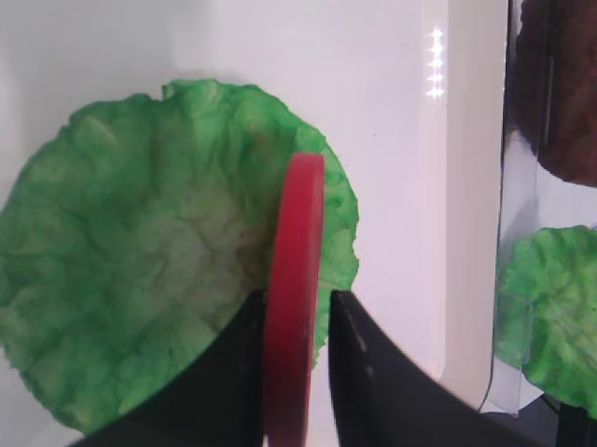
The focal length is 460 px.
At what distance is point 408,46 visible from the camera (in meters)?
0.192

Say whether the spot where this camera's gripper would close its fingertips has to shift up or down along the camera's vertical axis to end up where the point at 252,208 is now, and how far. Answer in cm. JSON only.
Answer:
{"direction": "up", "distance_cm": 2.6}

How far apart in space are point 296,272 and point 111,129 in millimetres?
66

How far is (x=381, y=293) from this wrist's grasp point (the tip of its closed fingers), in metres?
0.110

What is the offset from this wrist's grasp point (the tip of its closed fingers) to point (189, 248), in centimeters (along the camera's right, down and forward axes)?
(-3.5, -1.4, 2.2)

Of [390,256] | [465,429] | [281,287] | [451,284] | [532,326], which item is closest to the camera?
[465,429]

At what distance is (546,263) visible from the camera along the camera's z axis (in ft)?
0.855

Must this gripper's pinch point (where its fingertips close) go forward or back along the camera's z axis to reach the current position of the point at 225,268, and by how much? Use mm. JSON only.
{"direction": "forward", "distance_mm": 31}

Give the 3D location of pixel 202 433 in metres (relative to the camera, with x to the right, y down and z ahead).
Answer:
(-0.013, 0.030, 0.060)

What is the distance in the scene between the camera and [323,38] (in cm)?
17.2

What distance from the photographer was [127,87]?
5.53 inches

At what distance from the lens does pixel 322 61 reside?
0.174 meters

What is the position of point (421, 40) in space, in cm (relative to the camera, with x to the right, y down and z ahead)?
(5.2, -6.9, 19.6)

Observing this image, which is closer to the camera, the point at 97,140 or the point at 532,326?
the point at 97,140

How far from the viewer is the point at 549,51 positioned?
19.9cm

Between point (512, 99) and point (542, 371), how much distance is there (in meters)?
0.174

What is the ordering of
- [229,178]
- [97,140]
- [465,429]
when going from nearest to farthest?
[465,429] → [97,140] → [229,178]

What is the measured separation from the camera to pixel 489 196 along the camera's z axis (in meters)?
0.216

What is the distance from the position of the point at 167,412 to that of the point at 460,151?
18.7 cm

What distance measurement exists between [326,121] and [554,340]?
0.200 m

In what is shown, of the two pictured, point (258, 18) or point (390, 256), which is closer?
point (258, 18)

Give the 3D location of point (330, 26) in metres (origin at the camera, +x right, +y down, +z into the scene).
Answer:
(0.012, -0.066, 0.172)

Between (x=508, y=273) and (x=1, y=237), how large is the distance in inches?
9.66

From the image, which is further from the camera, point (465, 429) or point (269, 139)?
point (269, 139)

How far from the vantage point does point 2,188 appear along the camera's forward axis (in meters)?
0.130

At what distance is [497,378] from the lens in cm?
27.3

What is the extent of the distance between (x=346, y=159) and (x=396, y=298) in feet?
0.267
